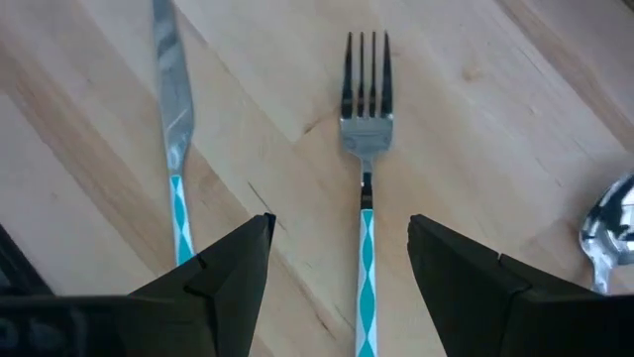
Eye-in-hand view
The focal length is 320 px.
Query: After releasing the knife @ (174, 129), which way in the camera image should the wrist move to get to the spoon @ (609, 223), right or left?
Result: Right
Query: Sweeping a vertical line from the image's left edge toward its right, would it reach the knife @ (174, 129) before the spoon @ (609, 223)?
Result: Yes
